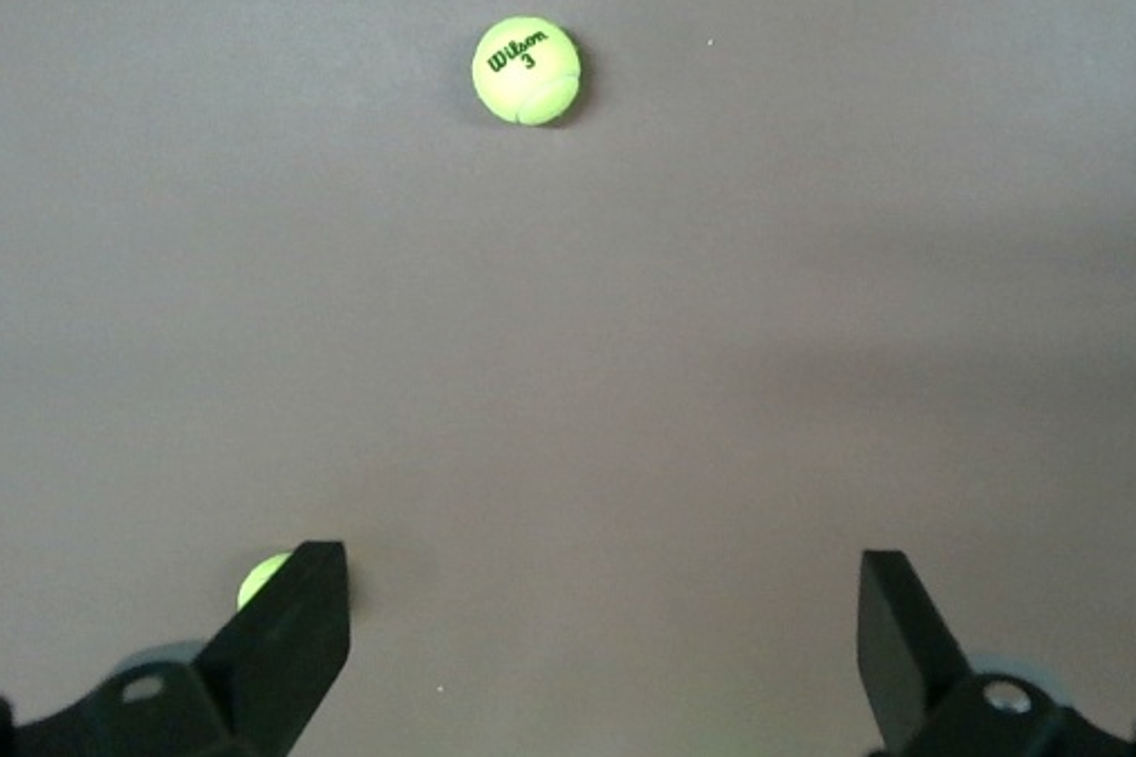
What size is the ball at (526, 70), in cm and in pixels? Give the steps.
Physical size ≈ 6.7 cm
Edges: (526, 16), (526, 124)
Size in the image = 124 − 16 = 108 px
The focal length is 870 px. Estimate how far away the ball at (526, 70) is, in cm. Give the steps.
Distance from the camera = focal length × physical size ÷ size in the image = 870 × 6.7 ÷ 108 = 54.0 cm
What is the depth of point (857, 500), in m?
0.64
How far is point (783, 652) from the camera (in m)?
0.66
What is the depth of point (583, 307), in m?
0.62
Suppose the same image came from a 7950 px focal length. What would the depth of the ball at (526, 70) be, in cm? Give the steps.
Distance from the camera = focal length × physical size ÷ size in the image = 7950 × 6.7 ÷ 108 = 493.2 cm
